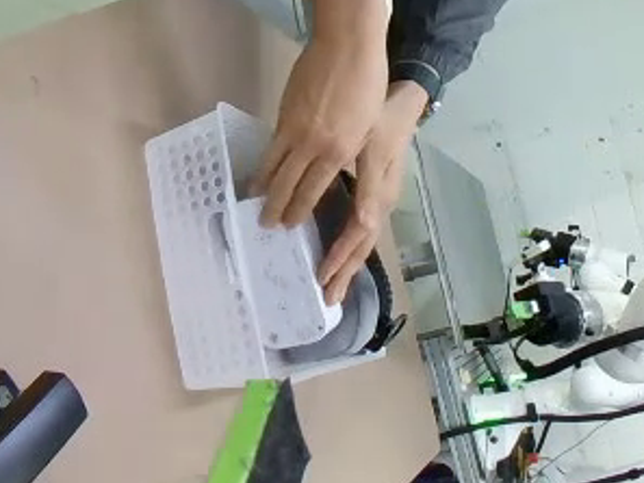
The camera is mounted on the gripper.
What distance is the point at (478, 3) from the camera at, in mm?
797 millimetres.
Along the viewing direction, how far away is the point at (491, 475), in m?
2.138 metres.
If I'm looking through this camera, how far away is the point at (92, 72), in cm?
54.8 centimetres.
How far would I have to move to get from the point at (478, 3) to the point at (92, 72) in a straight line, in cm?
43.7 centimetres.
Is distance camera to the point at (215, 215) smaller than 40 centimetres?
No.
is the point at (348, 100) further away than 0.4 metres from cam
Yes.
